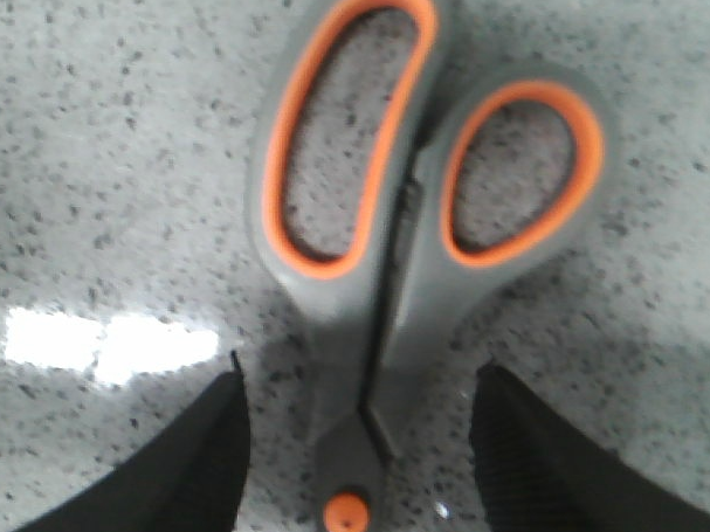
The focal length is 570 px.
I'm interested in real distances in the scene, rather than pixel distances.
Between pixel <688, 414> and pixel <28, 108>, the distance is 169 mm.
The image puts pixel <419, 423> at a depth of 136 mm.
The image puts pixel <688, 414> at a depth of 139 mm.
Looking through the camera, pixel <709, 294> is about 138 mm away.
